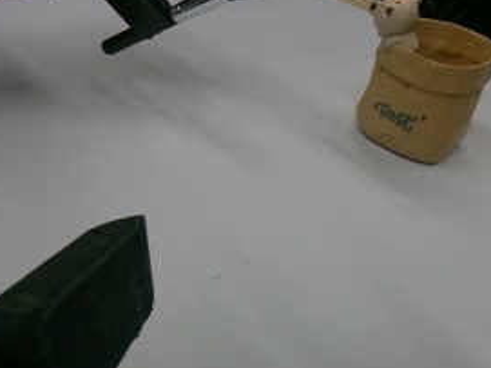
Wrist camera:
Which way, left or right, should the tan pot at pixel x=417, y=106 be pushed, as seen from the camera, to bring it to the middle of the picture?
left
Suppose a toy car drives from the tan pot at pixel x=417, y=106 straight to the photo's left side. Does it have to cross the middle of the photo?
yes
